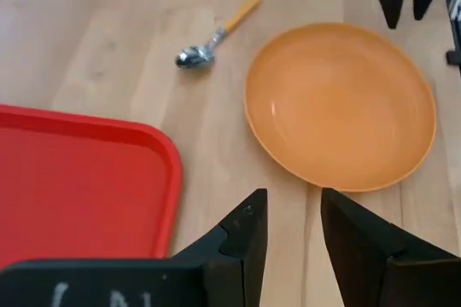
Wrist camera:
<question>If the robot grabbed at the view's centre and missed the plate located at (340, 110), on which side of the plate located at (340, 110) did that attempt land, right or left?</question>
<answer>left</answer>
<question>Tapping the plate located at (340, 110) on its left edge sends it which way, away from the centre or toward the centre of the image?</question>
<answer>away from the centre</answer>
